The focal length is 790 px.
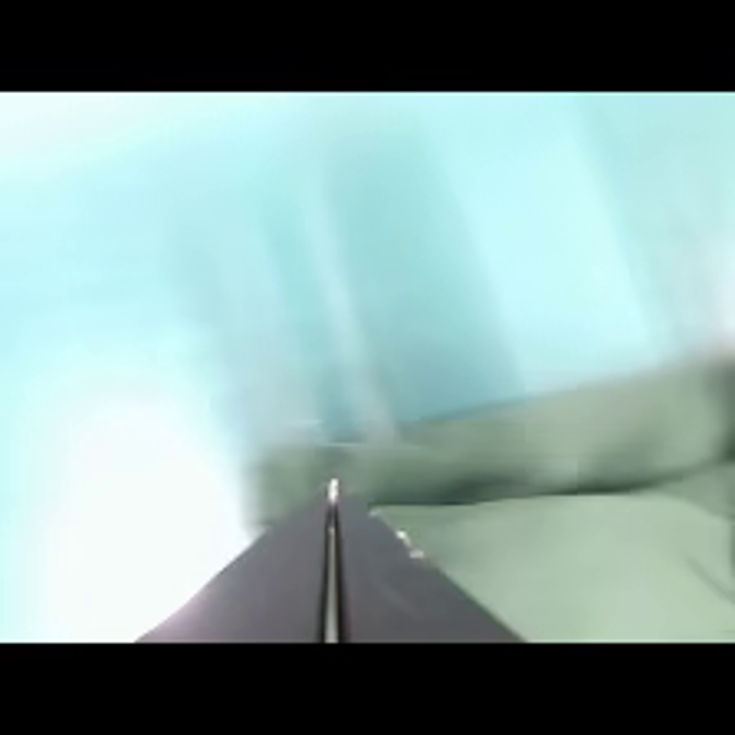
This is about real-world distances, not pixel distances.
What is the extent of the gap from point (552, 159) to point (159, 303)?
0.792ft

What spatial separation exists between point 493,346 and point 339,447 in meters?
0.103

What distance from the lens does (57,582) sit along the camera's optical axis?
1.390 ft

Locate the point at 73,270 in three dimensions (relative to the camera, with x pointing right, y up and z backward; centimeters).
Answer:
(-15.0, 6.1, -44.0)

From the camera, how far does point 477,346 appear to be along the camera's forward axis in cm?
43.7

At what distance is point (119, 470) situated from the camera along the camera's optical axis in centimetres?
43.2

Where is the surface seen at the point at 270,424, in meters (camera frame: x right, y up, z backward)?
(-0.039, -0.024, -0.431)

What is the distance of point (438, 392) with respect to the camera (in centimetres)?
43.4

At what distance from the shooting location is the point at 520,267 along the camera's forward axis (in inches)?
17.55

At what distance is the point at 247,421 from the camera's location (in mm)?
432

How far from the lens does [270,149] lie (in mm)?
455

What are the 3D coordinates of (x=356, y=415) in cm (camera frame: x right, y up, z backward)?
(0.7, -1.9, -43.0)

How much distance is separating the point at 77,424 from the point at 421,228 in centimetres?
22.1

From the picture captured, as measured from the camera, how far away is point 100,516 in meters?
0.429

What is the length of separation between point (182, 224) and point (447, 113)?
17.0 centimetres

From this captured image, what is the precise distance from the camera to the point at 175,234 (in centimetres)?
44.5

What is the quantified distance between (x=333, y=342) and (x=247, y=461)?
3.14 inches

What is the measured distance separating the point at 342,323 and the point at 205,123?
0.473 ft
